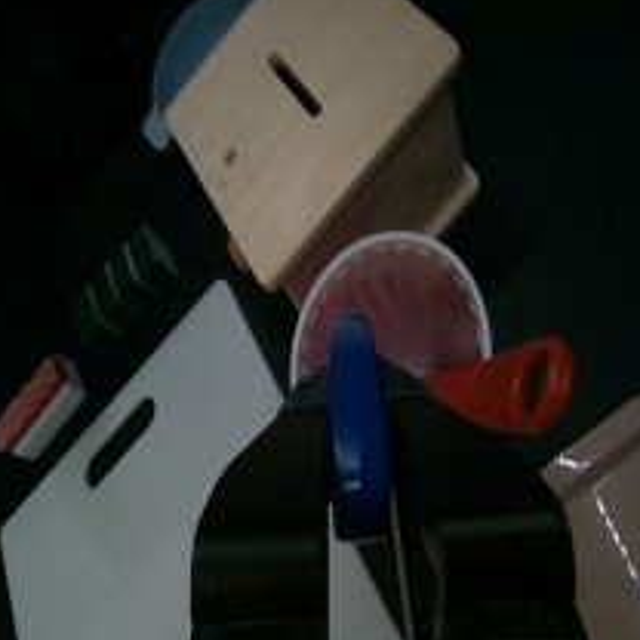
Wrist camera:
Range to the cup located at (410, 293)?
0.276 m
Let me know the depth of the spot at (521, 293).
0.327 m
Estimate the distance between the camera and the spot at (376, 463).
0.100 m
